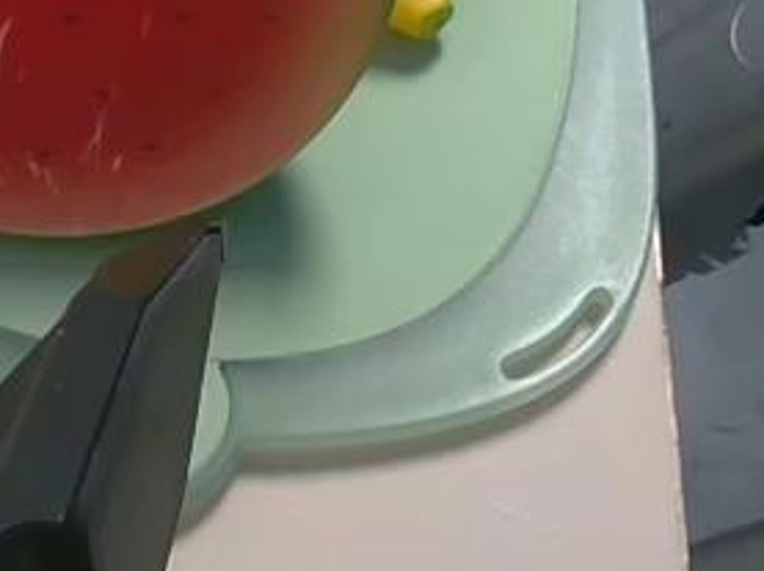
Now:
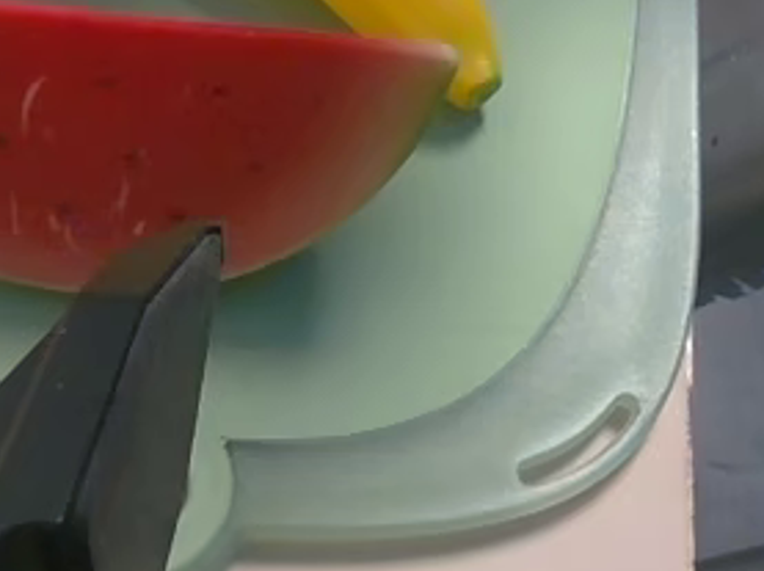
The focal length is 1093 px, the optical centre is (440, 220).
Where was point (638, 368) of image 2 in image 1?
[608, 263]
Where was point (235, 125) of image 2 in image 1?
[198, 50]
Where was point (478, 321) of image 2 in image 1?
[451, 233]
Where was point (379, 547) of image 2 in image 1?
[373, 449]
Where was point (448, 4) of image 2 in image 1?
out of view
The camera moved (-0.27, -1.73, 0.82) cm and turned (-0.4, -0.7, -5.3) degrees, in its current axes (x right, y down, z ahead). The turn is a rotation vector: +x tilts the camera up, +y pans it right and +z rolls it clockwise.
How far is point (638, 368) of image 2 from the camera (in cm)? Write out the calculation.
In image 1: (608, 263)
Lens distortion: small
With the camera's turn undone = (608, 263) rotated by (0.4, 0.7, 5.3) degrees = (617, 271)
Disparity in y = 271 − 368 = -97 px
Pixels from centre = 271 − 220 = 51 px
Depth = (focal length × move down − pixels from centre × move ahead) ÷ disparity = (1093 × (-1.73) − 51 × 0.82) ÷ (-97) = (-1890.89 − 41.82) ÷ (-97) = -1932.71 ÷ (-97) = 19.9 cm
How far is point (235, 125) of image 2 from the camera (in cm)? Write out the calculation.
In image 1: (198, 50)
Lens distortion: small
With the camera's turn undone = (198, 50) rotated by (0.4, 0.7, 5.3) degrees = (229, 22)
Disparity in y = 22 − 125 = -103 px
Pixels from centre = 22 − 220 = -198 px
Depth = (focal length × move down − pixels from centre × move ahead) ÷ disparity = (1093 × (-1.73) − (-198) × 0.82) ÷ (-103) = (-1890.89 − (-162.36)) ÷ (-103) = -1728.53 ÷ (-103) = 16.8 cm
